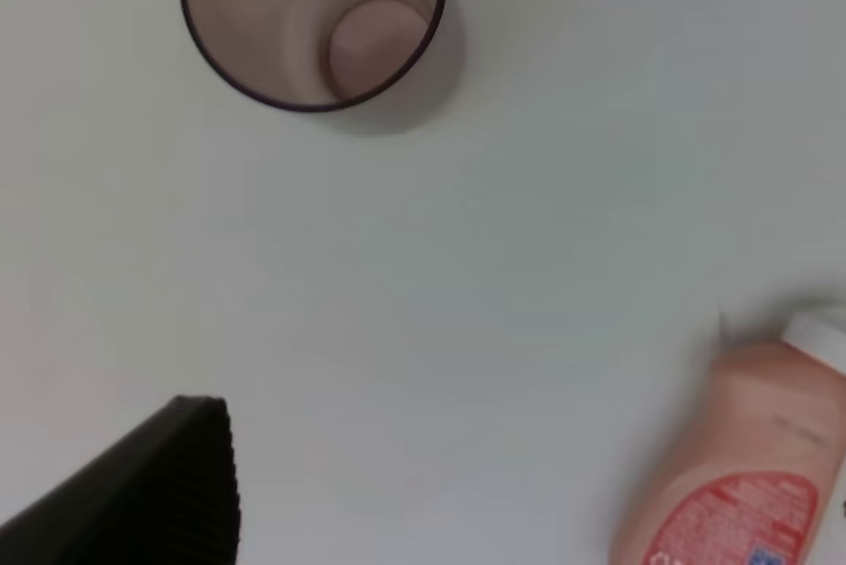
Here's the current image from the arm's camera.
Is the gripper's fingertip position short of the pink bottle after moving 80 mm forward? Yes.
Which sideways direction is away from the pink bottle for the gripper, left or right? Left.
